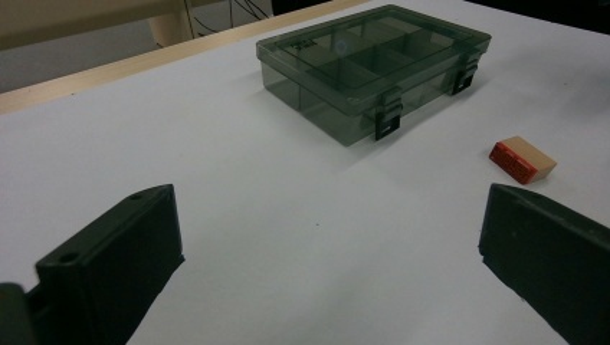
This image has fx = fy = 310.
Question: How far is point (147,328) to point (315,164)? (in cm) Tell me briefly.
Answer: Straight line: 15.2 centimeters.

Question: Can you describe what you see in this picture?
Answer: Between your two dark gripper fingers is a white tabletop holding a see-through plastic case with compartments and a small wooden block with a red side.

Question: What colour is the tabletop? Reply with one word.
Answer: White

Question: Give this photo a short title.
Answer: Plastic case and block on table

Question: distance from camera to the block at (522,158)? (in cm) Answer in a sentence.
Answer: It's 23.0 centimeters away.

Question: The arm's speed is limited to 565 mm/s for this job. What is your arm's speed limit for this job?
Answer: 565 mm/s

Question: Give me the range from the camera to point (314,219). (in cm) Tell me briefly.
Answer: Around 20.9 centimeters.

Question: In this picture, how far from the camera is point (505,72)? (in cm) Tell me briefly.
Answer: About 36.5 centimeters.

